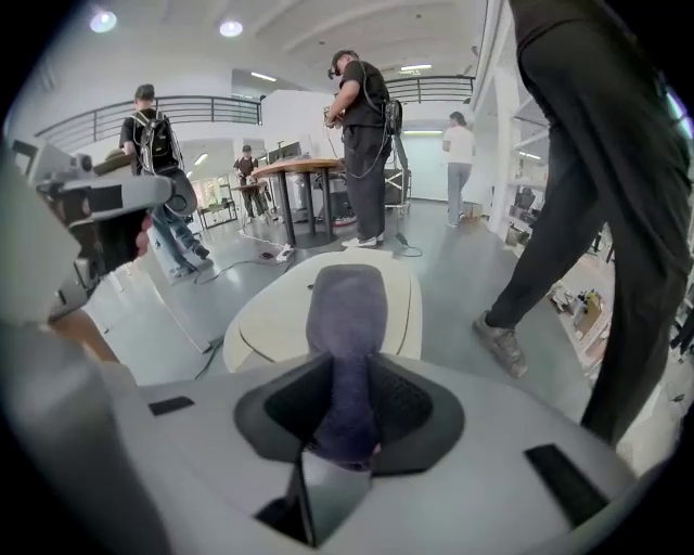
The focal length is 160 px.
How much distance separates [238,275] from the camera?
113.8cm

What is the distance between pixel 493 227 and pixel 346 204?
6.913 feet

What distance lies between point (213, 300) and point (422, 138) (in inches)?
249.06

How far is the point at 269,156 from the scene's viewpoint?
360.8cm

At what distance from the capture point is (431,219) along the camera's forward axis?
2449mm

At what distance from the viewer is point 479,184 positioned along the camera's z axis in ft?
12.517

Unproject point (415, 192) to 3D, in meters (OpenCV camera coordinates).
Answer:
(2.294, -2.710, 4.985)

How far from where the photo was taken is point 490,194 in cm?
374.9

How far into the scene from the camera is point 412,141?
4.218 metres

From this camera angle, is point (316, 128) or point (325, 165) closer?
point (325, 165)

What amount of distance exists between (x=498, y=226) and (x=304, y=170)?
2.510 m

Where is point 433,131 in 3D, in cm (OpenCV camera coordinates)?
(250.1, -413.9, 359.0)

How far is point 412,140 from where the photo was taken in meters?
4.201

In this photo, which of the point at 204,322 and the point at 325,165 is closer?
the point at 204,322

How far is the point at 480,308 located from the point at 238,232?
3.348 meters

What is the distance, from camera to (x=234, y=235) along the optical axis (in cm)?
236.5

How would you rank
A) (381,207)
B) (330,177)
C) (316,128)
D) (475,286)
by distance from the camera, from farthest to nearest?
(316,128), (330,177), (381,207), (475,286)
